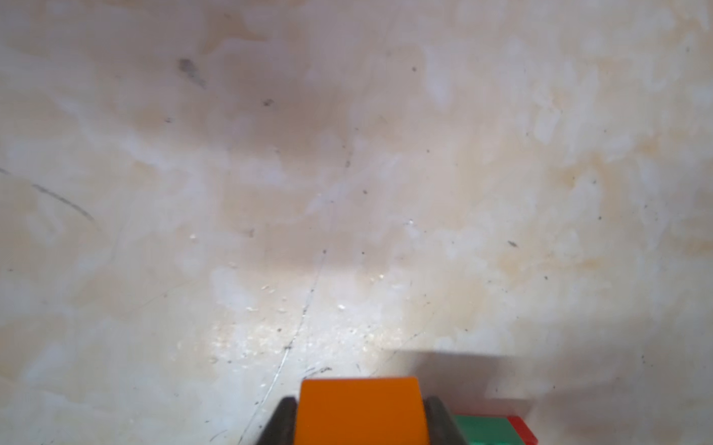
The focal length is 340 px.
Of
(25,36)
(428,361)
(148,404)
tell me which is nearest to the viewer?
(25,36)

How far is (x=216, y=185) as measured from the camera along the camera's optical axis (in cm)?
15.4

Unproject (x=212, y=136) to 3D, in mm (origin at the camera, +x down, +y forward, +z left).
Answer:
(-35, 148, 63)

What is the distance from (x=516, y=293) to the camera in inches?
8.09

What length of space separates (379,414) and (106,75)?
15.2 centimetres

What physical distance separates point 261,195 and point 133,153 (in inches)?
2.13

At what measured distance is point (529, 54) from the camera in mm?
169

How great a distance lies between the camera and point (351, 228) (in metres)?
0.17

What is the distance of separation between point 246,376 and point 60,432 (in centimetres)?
9.2

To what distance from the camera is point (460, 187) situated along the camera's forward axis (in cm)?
18.0

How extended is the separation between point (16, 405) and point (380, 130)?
212 mm

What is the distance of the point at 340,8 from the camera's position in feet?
0.48

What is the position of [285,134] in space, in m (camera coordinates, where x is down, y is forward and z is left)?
(-0.037, 0.155, 0.032)

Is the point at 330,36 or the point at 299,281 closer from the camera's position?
the point at 330,36

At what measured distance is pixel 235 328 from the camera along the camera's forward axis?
17.4cm

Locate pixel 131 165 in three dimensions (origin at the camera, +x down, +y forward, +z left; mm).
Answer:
(-23, 145, 96)

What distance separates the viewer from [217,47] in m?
0.14

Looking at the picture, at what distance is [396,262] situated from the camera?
0.18 metres

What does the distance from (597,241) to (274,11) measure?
8.46 inches

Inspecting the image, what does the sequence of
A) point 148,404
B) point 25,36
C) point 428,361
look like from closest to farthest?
point 25,36, point 148,404, point 428,361

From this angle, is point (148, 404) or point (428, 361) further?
point (428, 361)

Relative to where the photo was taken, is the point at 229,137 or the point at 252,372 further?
the point at 252,372

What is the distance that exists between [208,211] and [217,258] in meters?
0.02
